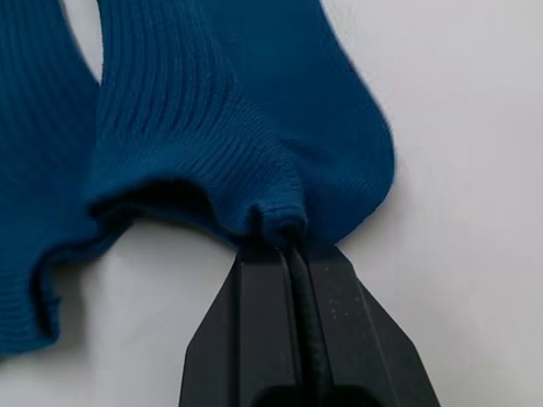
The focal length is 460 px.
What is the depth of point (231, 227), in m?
0.098
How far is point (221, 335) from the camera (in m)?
0.065
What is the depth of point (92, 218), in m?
0.107
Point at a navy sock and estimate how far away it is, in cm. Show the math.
Pixel: (234, 97)
Opposite edges: (102, 83), (359, 82)
Size in the image = √((359 − 102)² + (83 − 82)²) = 257 px
Physical size ≈ 7.1 cm
Distance = focal length × physical size ÷ size in the image = 460 × 7.1 ÷ 257 = 12.7 cm
